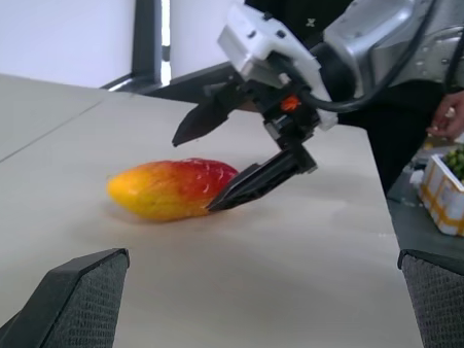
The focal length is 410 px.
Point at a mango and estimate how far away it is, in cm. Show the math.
Position in the image: (162, 190)
Edges: (170, 161), (175, 219)
Apparent size = √((175 − 170)² + (219 − 161)²) = 58 px
True size ≈ 4.8 cm
Depth = focal length × true size / apparent size = 410 × 4.8 / 58 = 33.9 cm
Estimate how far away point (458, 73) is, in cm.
27.5
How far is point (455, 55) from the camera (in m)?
0.261
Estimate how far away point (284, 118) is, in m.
0.280
